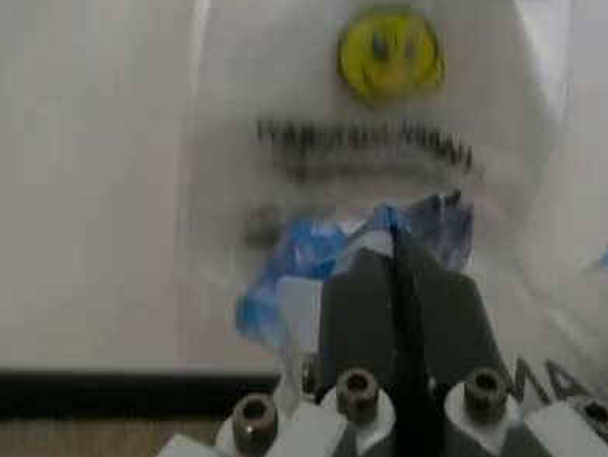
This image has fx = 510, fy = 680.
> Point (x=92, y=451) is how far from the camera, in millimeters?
536 mm
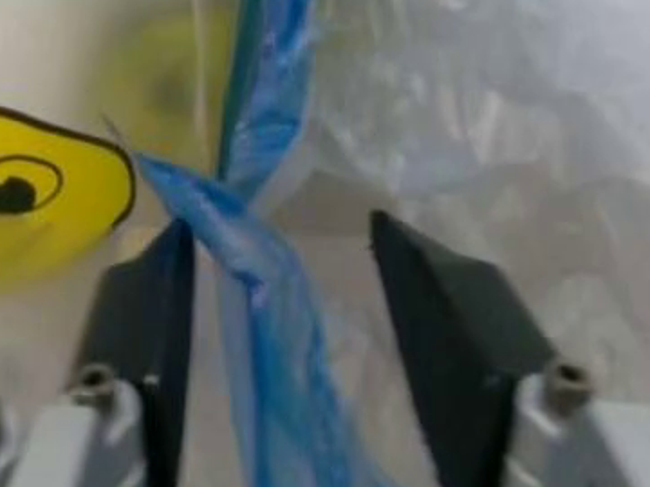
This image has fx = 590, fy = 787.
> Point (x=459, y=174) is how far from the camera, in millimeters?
209 mm
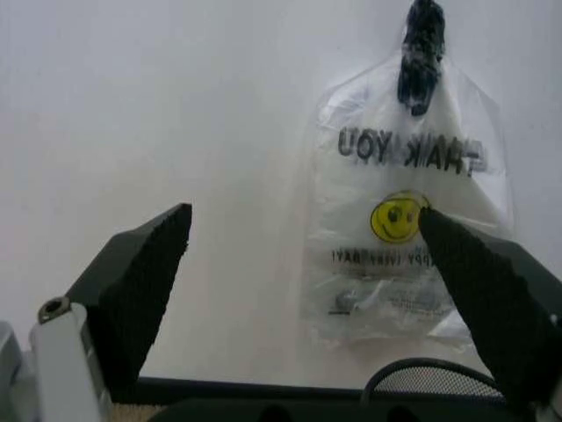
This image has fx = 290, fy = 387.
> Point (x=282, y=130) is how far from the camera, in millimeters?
482 mm
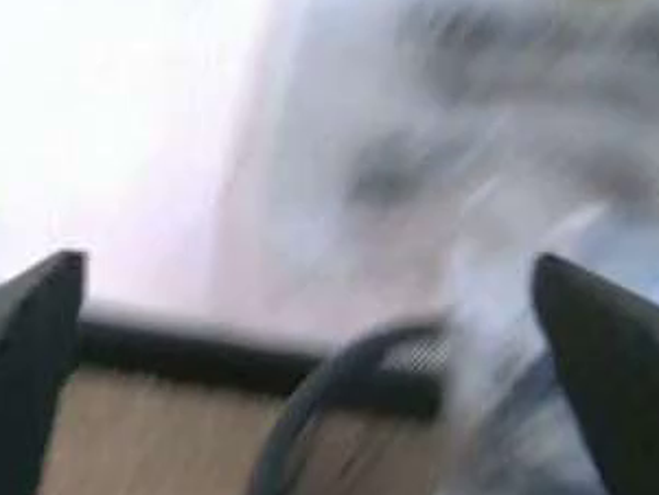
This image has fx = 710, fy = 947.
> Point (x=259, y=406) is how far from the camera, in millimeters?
568 mm
